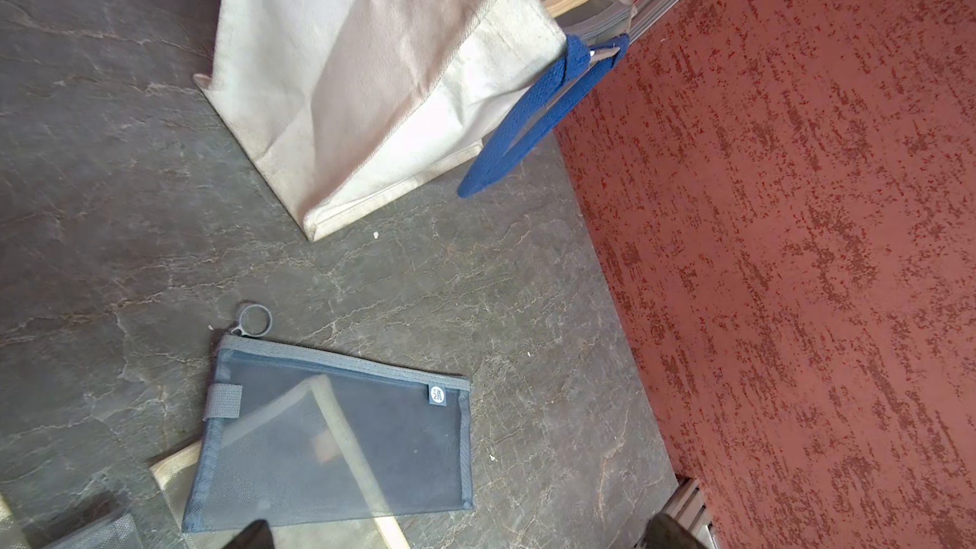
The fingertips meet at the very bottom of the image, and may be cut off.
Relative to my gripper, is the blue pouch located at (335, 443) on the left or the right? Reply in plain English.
In the photo, the blue pouch located at (335, 443) is found to the left of the gripper.

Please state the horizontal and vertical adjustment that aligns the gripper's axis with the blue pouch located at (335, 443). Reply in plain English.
Aligning the claw with the blue pouch located at (335, 443) in the end effector's frame takes 0.099 meters left and 0.125 meters down.

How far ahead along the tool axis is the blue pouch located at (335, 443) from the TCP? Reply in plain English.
The blue pouch located at (335, 443) lies ahead of the gripper tips, along the gripper axis, by 0.162 meters.

